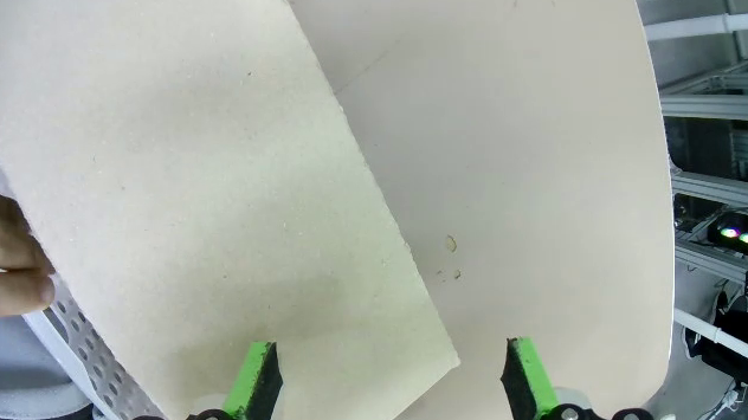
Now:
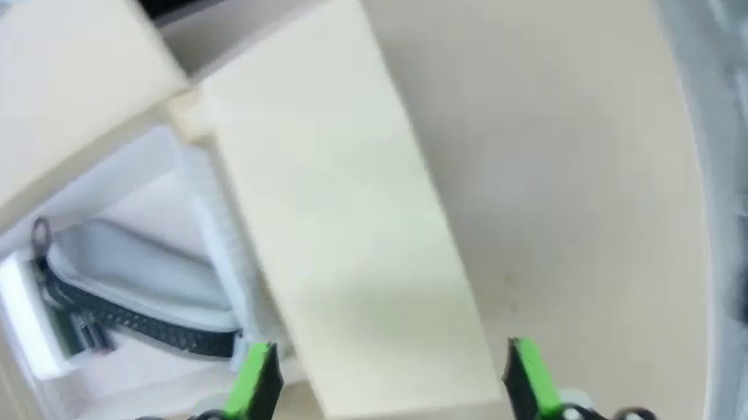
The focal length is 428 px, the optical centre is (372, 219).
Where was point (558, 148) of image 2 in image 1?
[495, 54]
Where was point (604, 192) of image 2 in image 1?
[555, 108]
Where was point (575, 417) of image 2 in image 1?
on the gripper
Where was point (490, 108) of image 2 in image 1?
[398, 3]
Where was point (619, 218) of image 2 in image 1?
[575, 139]
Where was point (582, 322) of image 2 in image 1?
[543, 275]
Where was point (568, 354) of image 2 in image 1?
[531, 316]
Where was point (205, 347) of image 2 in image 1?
out of view
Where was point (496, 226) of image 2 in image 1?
[425, 171]
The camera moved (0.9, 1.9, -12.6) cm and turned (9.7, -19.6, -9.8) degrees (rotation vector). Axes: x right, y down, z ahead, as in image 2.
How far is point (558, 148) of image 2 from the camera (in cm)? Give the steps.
Match in image 1: (495, 54)
Lens distortion: too large to triangulate
Depth by eye ≈ 34.3 cm
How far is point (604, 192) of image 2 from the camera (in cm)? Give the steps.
Match in image 1: (555, 108)
Lens distortion: too large to triangulate
Depth by eye ≈ 34.0 cm
